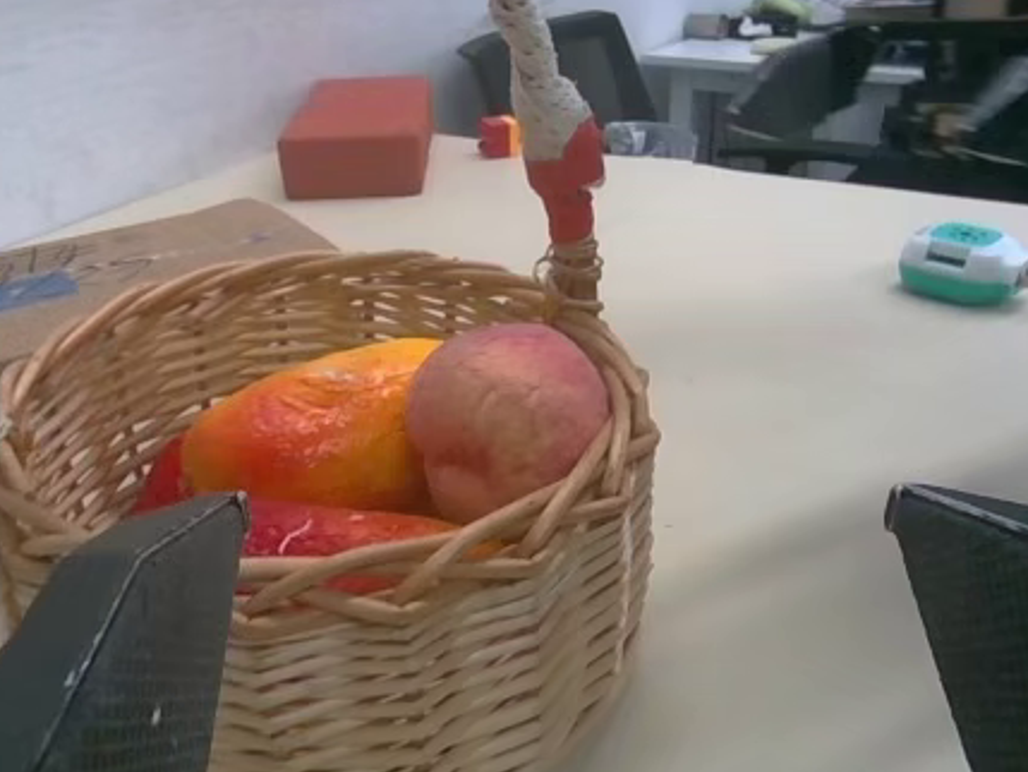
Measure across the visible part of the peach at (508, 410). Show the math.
Physical span ≈ 5.6 cm
Endpoints: (415, 445), (599, 377)
Apparent span = √((599 − 415)² + (445 − 377)²) = 196 px
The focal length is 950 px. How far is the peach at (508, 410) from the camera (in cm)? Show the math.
Depth = focal length × physical span / apparent span = 950 × 5.6 / 196 = 27.1 cm
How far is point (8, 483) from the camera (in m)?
0.202
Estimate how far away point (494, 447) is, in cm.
25.7
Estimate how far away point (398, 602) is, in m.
0.204
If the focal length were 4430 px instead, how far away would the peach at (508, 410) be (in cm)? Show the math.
Depth = focal length × physical span / apparent span = 4430 × 5.6 / 196 = 126.6 cm
